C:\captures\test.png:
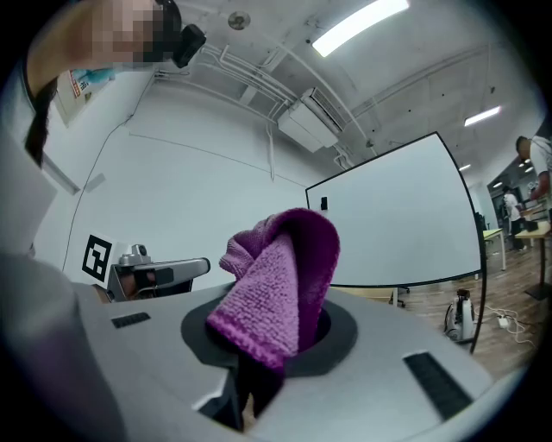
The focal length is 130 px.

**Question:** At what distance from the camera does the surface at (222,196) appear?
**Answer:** 3.8 ft

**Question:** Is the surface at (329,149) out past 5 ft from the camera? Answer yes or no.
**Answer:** Yes

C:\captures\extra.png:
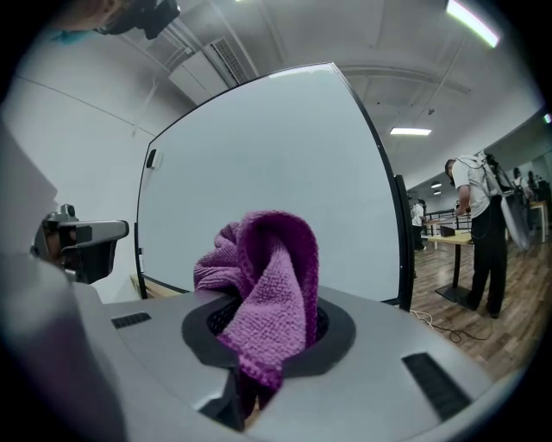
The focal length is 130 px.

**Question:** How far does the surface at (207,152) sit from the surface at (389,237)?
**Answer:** 2.1 ft

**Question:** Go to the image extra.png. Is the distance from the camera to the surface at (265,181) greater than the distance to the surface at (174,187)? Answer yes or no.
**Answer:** No

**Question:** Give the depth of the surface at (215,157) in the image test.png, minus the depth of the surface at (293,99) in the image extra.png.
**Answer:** 2.9 ft

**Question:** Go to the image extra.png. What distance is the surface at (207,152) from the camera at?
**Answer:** 1.4 ft

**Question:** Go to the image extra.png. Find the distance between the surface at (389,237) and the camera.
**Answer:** 0.8 ft

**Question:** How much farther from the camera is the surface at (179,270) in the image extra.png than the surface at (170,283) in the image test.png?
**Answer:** 1.0 ft

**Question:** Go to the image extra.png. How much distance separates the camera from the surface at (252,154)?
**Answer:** 1.2 ft

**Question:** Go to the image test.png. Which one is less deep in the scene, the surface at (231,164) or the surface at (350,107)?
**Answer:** The surface at (231,164)

